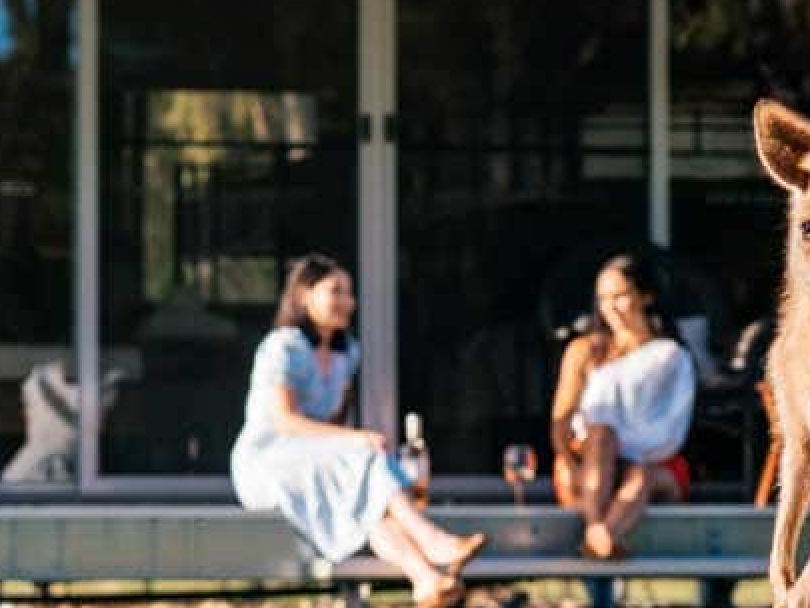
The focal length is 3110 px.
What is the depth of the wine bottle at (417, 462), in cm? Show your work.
Opposite edges: (407, 412), (422, 502)
True span ≈ 37.4 cm
Span in pixels = √((422 - 407)² + (502 - 412)²) = 91 px
Depth = focal length · true span / span in pixels = 3110 · 37.4 / 91 = 1278.2 cm
